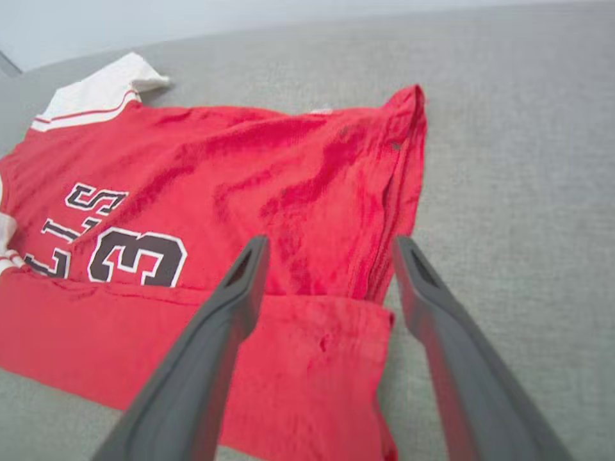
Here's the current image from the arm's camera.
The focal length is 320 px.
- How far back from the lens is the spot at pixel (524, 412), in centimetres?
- Looks like 5.3 centimetres.
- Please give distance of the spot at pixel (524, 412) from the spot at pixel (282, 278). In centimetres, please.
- roughly 14.6 centimetres
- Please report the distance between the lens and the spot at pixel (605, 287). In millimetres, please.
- It's 148 millimetres away.
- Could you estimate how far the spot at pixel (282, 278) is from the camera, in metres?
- Looks like 0.189 metres.
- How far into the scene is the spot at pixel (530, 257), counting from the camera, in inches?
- 6.4 inches or so.
